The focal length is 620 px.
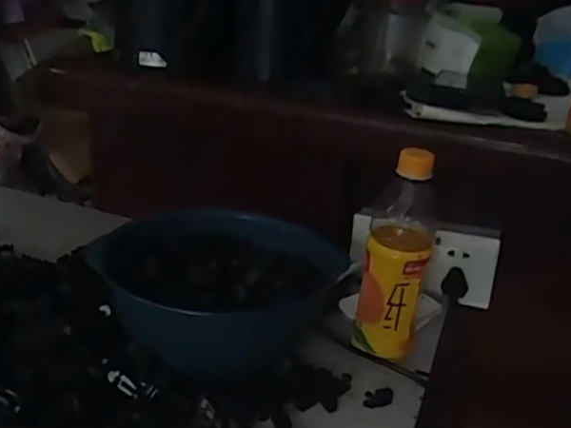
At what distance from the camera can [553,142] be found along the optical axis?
66.4 centimetres

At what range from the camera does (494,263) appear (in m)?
0.745

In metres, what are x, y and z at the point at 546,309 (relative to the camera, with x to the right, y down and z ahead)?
(0.312, 0.114, 0.751)

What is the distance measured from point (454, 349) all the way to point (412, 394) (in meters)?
0.257

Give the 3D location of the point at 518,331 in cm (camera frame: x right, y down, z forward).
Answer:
(28.8, 14.6, 77.6)

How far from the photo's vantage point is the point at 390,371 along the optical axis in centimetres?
59.0

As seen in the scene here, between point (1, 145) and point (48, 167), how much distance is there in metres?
0.278

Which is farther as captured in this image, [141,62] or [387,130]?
[141,62]

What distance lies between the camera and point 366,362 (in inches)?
23.66

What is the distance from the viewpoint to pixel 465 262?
75.6 cm

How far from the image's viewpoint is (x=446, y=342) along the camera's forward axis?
0.804 m

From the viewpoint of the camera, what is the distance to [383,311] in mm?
590

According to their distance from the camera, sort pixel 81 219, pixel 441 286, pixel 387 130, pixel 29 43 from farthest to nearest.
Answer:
pixel 29 43
pixel 81 219
pixel 441 286
pixel 387 130

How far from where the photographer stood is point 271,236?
2.194ft

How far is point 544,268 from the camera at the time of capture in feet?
2.378

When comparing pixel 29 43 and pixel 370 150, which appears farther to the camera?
pixel 29 43

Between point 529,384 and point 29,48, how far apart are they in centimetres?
245.5

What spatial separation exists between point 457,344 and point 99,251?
0.481 metres

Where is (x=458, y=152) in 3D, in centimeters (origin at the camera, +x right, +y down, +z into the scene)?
(19.1, -6.8, 69.1)

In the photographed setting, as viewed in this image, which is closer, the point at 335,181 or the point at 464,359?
the point at 335,181

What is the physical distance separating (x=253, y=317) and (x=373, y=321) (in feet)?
0.519

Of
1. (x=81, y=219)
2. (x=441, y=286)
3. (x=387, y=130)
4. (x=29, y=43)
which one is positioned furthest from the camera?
(x=29, y=43)

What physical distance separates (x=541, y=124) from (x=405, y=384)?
0.322 meters
